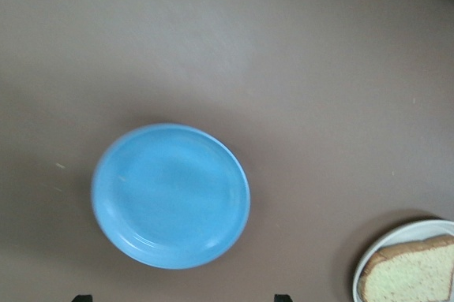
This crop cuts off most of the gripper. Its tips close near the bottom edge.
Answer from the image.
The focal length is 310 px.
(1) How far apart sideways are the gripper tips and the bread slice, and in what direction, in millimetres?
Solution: 321 mm right
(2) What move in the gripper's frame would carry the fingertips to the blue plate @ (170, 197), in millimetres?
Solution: 35 mm left, 24 mm up and 256 mm forward
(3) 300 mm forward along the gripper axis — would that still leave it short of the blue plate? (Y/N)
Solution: N
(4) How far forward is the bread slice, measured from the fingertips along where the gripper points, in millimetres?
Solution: 292 mm
